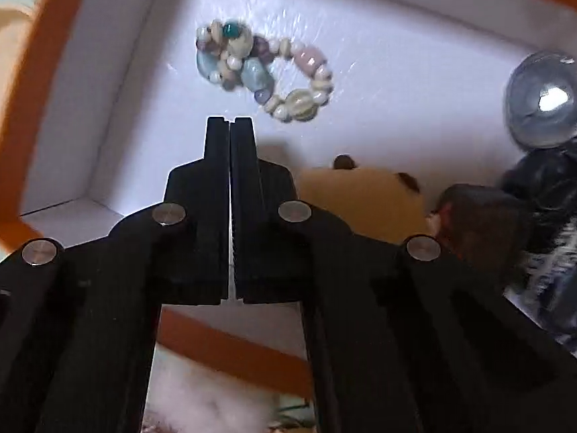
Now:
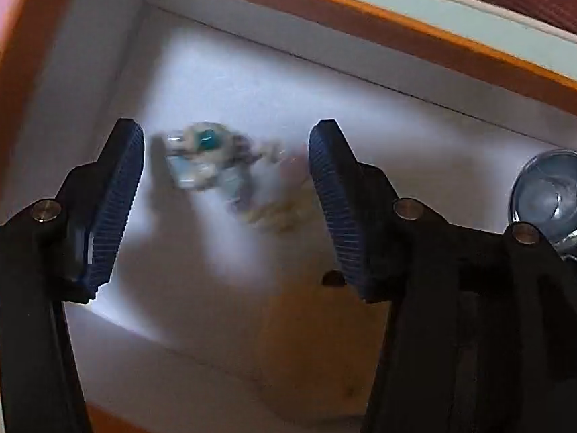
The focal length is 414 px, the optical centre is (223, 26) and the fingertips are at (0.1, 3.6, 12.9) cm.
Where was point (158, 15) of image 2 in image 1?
out of view
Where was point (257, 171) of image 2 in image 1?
[275, 68]
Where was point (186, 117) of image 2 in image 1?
[212, 20]
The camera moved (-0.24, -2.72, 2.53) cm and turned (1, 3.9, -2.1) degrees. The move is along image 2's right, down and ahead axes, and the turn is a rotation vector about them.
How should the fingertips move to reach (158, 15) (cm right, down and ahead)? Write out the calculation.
Match in image 1: out of view, so can't triangulate
Depth by eye ≈ 14.5 cm
Right of the camera = (x − centre x) × depth ÷ focal length = (158 − 223) × 14.5 ÷ 414 = -2.3 cm
Down from the camera = (y − centre y) × depth ÷ focal length = (15 − 26) × 14.5 ÷ 414 = -0.4 cm
Offset = (right, down, depth) − fingertips = (-2.3, -0.4, 14.5) − (0.1, 3.6, 12.9) = (-2.4, -4.0, 1.6) cm
Between the fingers? no
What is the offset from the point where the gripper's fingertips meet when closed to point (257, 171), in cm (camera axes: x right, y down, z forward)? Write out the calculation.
Match in image 1: (275, 68)
Lens distortion: too large to triangulate
Depth by eye ≈ 12.9 cm
Right of the camera ≈ 1.1 cm
Down from the camera ≈ 4.7 cm
Offset = (right, down, depth) − fingertips = (1.1, 4.7, 12.9) − (0.1, 3.6, 12.9) = (1.0, 1.1, 0.0) cm
Between the fingers? maybe
